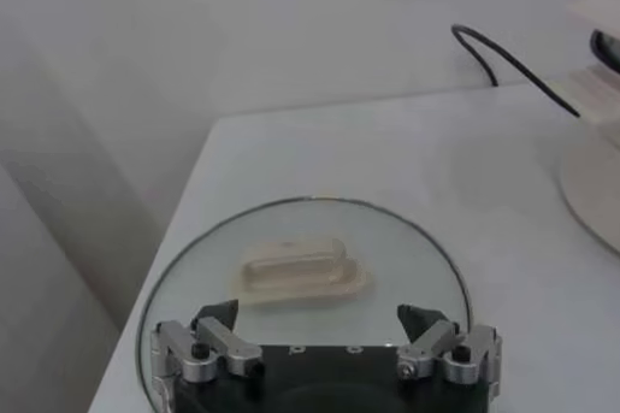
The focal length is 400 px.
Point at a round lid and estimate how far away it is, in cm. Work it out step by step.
Pixel: (407, 273)
Edge pixels: (141, 322), (441, 247)
Size in the image = sqrt((441 - 141)^2 + (322 - 247)^2) = 309 px
Actual size: about 28.1 cm
Distance from the camera = focal length * actual size / size in the image = 400 * 28.1 / 309 = 36.4 cm
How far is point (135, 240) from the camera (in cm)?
86.0
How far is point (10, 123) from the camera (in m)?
0.687
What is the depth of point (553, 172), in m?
0.447
